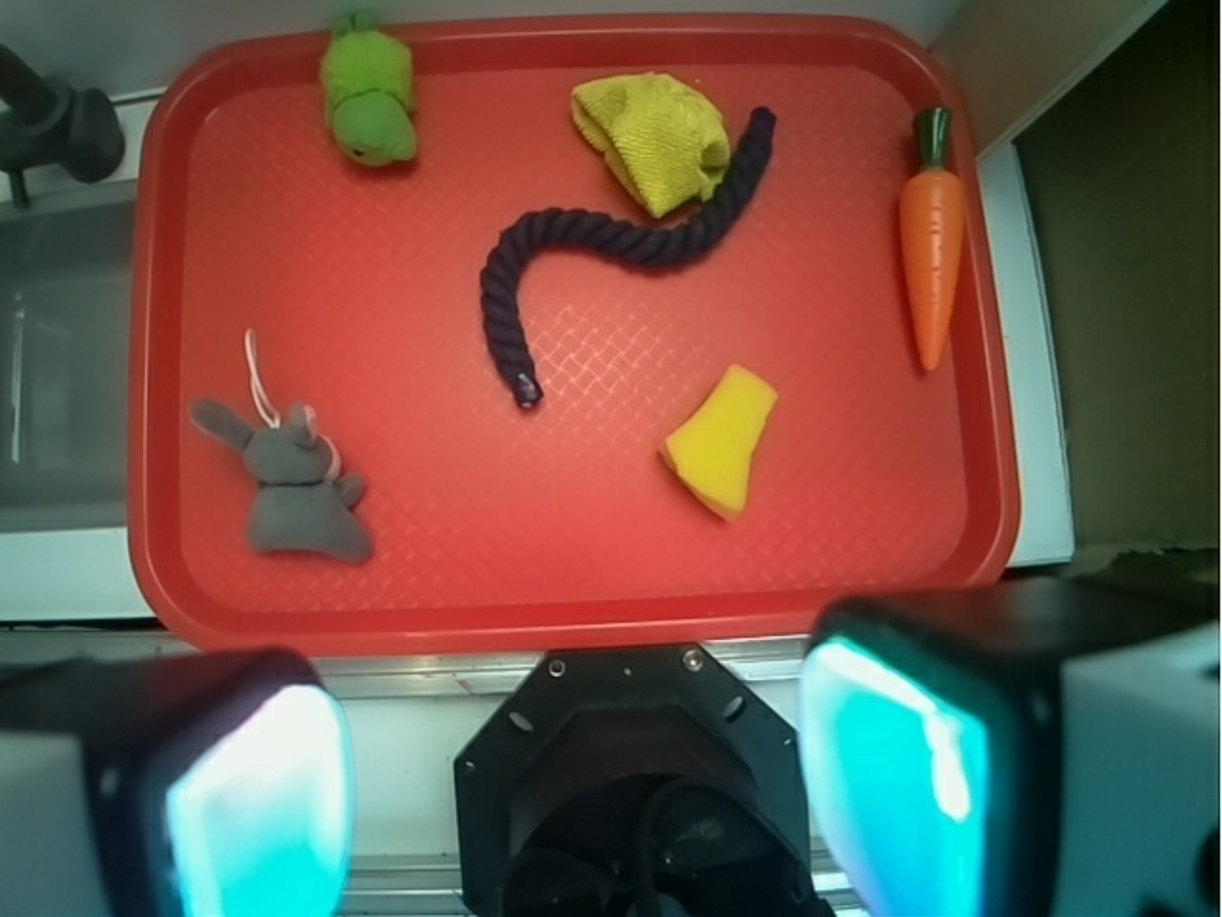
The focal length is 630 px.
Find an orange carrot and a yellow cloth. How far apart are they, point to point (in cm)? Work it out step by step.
Orange carrot: at (930, 239), depth ≈ 29.5 cm
Yellow cloth: at (653, 134), depth ≈ 27.1 cm
Difference across the image ≈ 14.2 cm
Depth difference = 29.5 - 27.1 = 2.4 cm
Distance = √(difference across the image² + depth difference²) = √(14.2² + 2.4²) = 14.4 cm
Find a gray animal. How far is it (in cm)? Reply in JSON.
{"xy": [291, 482], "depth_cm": 26.4}
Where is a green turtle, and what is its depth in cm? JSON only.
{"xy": [369, 92], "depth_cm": 28.5}
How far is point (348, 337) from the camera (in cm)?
30.3
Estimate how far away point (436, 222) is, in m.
0.308
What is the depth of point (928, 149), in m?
0.304
